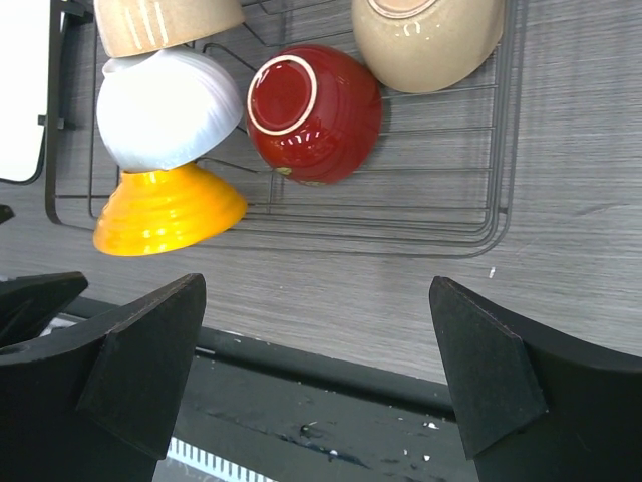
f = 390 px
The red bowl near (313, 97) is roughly 10.2 centimeters across.
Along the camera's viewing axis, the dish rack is 32.2 centimeters out.
